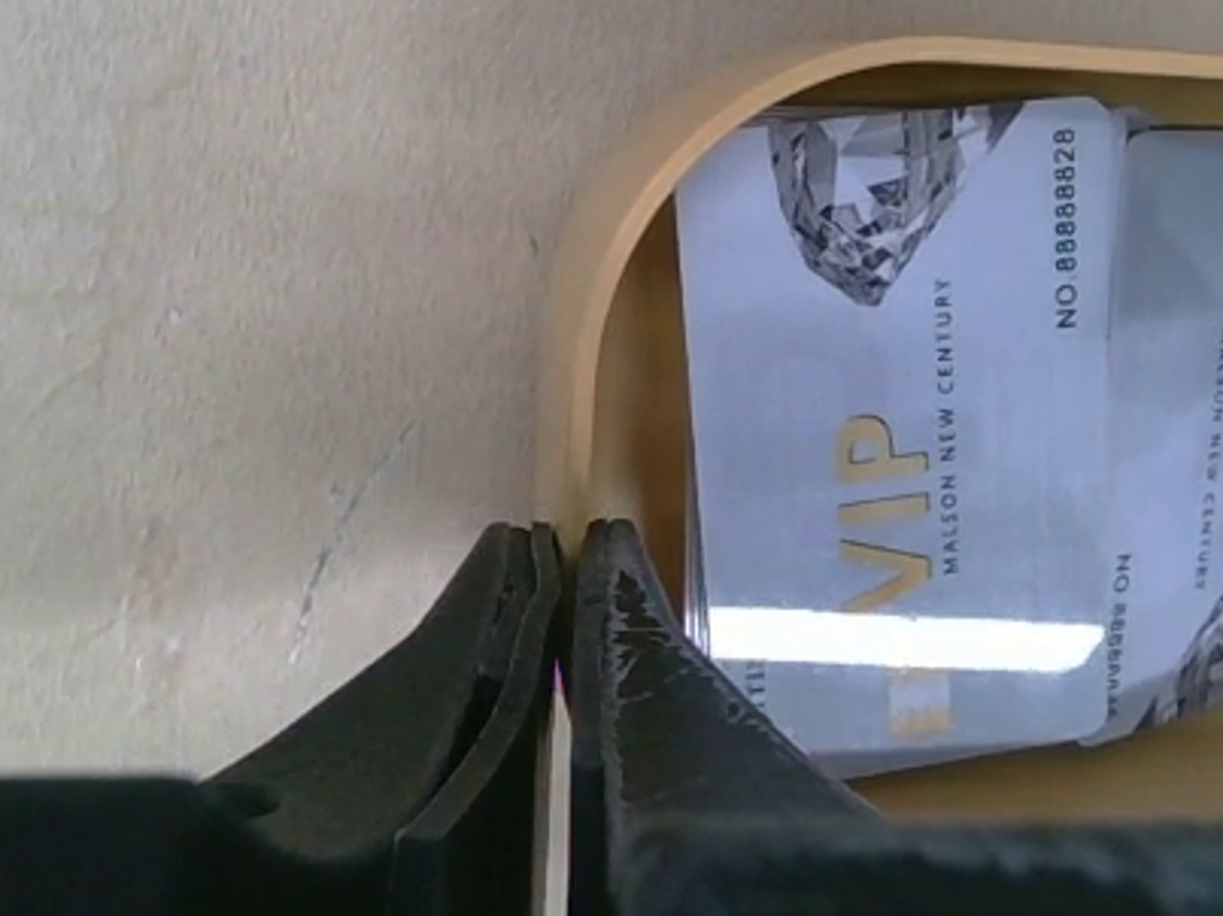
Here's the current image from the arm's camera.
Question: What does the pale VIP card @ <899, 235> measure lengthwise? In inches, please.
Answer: 3 inches.

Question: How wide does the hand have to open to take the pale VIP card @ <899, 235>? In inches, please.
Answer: 2 inches.

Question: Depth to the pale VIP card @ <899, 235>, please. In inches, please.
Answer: 6 inches.

